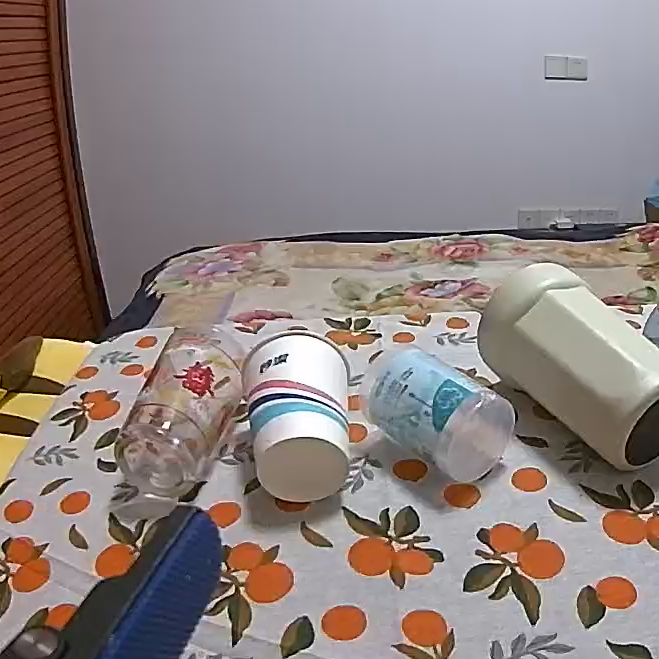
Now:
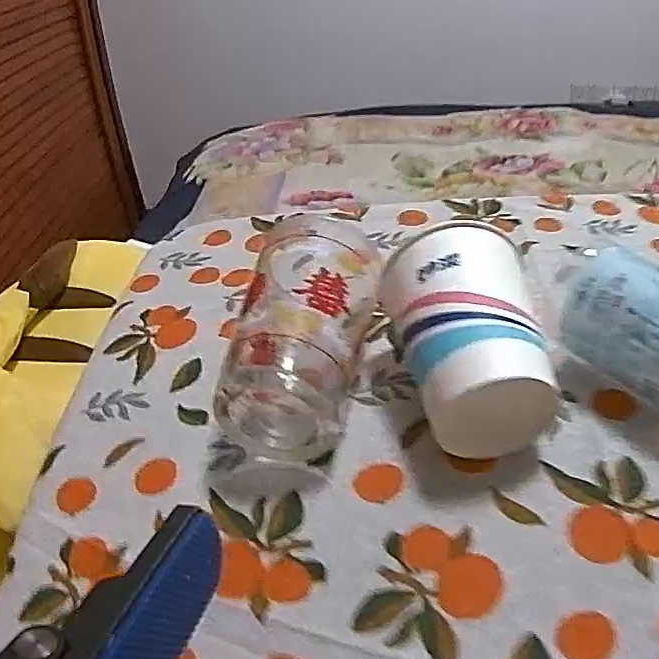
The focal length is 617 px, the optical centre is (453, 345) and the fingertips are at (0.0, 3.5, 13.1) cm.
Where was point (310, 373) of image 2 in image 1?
[189, 441]
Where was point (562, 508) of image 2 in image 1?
[348, 538]
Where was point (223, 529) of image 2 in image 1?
[115, 537]
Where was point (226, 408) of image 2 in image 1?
[124, 456]
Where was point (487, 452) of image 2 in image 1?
[301, 497]
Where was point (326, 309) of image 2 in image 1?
[195, 390]
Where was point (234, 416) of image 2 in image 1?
[131, 464]
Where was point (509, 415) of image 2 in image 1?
[313, 470]
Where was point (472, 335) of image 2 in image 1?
[284, 409]
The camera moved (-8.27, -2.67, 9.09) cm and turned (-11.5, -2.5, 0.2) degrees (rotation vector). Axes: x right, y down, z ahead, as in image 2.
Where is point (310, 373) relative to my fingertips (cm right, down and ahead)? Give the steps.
In image 1: (189, 441)
Lens distortion: too large to triangulate
Estimated depth ~ 23.4 cm
Right of the camera = (x - centre x) * depth / focal length = (310 - 453) * 23.4 / 617 = -5.4 cm
Down from the camera = (y - centre y) * depth / focal length = (373 - 345) * 23.4 / 617 = 1.1 cm
From the fingertips = (right, down, depth) - fingertips = (-5.4, 1.1, 23.4) - (0.0, 3.5, 13.1) = (-5.4, -2.4, 10.3) cm
Between the fingers? no
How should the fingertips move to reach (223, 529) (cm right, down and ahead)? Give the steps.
In image 1: (115, 537)
Lens distortion: too large to triangulate
Estimated depth ~ 22.3 cm
Right of the camera ~ -9.0 cm
Down from the camera ~ 7.2 cm
From the fingertips = (right, down, depth) - fingertips = (-9.0, 7.2, 22.3) - (0.0, 3.5, 13.1) = (-9.0, 3.7, 9.2) cm
Between the fingers? no
